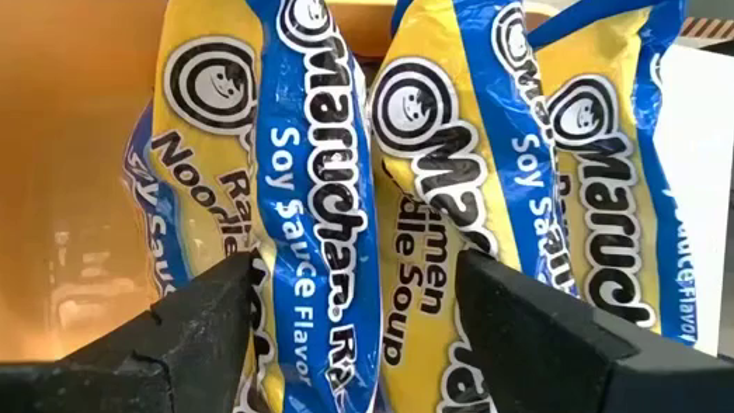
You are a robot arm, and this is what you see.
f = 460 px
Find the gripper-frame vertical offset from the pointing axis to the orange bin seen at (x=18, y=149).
up: 1.3 cm

